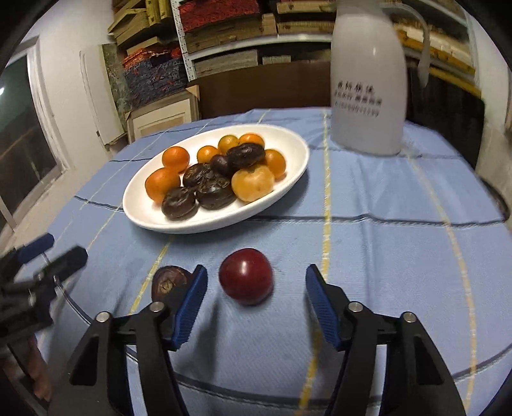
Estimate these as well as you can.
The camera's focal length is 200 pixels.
the red plum_width: 3.8 centimetres
the red plum depth value: 12.7 centimetres
closer to viewer the tall white thermos jug vs the dark brown fruit: The dark brown fruit
